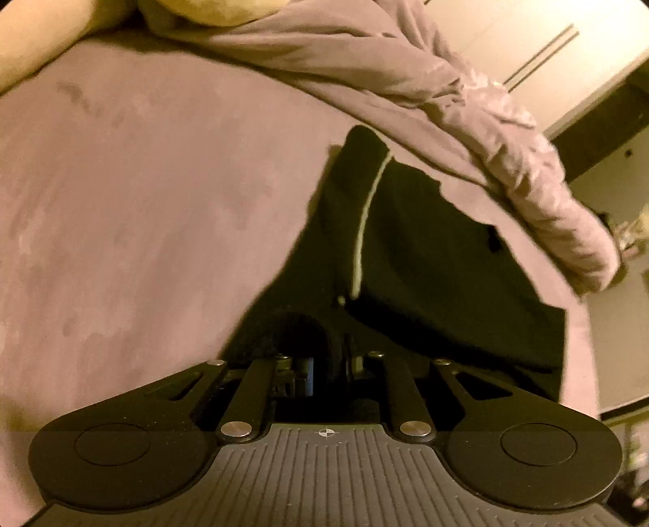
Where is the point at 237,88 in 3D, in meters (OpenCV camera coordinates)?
(-0.110, -0.226, 0.324)

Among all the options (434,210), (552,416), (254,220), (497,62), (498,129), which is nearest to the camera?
(552,416)

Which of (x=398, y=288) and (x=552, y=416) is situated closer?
(x=552, y=416)

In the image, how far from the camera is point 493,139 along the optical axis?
48.4 centimetres

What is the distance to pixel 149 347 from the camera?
0.172 metres

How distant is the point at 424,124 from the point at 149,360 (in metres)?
0.515

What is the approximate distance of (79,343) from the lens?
0.147 metres

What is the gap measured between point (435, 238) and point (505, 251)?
189 mm

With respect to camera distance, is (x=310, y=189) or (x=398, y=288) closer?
(x=398, y=288)

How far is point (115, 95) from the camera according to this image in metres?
0.228

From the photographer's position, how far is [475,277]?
383 mm

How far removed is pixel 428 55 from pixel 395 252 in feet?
1.307

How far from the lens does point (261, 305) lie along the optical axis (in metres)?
0.218

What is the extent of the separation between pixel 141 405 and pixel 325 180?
29.6 cm

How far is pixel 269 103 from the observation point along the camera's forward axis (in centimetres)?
33.9

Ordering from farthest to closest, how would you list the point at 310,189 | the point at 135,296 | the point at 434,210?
1. the point at 434,210
2. the point at 310,189
3. the point at 135,296

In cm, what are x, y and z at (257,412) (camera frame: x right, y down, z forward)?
(-1.6, 3.6, 6.6)

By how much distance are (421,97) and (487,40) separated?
1612 mm

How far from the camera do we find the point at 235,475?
1.80 inches

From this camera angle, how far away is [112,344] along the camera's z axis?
16.0 cm

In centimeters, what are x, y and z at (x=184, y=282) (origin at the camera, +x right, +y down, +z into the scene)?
(-10.2, 1.2, 20.2)

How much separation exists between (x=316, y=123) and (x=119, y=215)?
0.893ft
